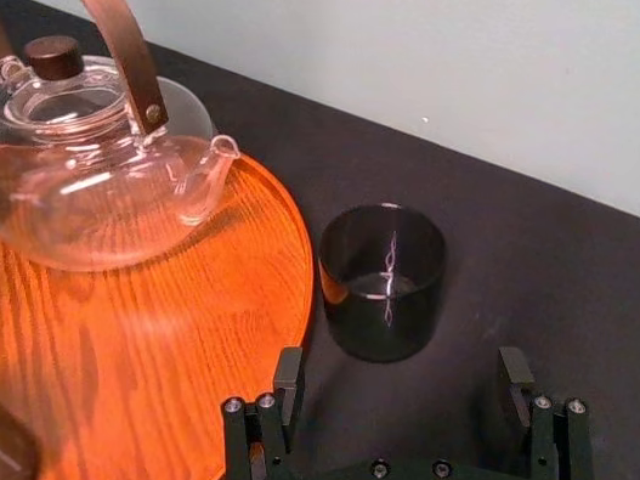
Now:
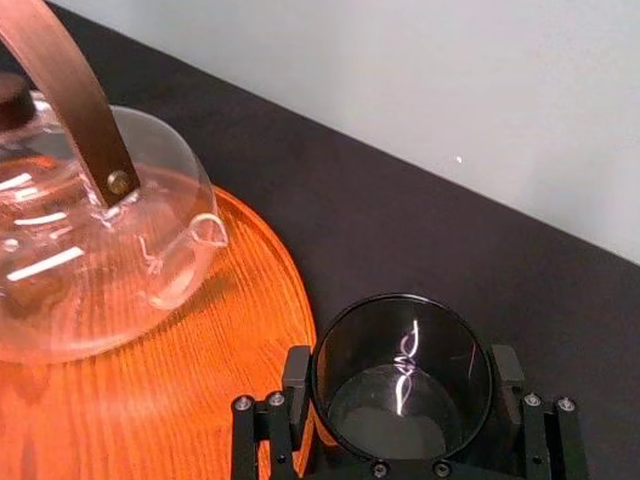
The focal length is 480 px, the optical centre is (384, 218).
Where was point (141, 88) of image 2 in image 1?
hidden
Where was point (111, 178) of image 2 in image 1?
[148, 110]
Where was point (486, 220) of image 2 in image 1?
[449, 165]
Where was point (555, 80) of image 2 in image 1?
[496, 41]
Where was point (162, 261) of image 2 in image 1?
[185, 184]
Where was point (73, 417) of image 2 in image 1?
[116, 312]
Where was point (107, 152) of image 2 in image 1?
[146, 88]
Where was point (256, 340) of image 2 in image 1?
[261, 255]
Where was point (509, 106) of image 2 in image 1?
[462, 66]
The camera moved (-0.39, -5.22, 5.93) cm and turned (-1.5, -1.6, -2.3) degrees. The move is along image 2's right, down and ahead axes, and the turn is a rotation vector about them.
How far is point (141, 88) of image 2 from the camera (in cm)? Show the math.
Match in image 1: hidden, so can't triangulate
Estimated depth ≈ 44.8 cm
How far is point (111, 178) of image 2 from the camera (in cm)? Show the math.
Match in image 1: (148, 110)
Lens distortion: small
With the camera's turn undone = (148, 110) rotated by (1.5, 1.6, 2.3) degrees = (168, 89)
Disparity in y = 89 − 178 = -89 px
Pixels from centre = 89 − 218 = -129 px
Depth = (focal length × move down − pixels from centre × move ahead) ÷ disparity = (480 × (-5.22) − (-129) × 5.93) ÷ (-89) = (-2505.6 − (-764.97)) ÷ (-89) = -1740.63 ÷ (-89) = 19.6 cm
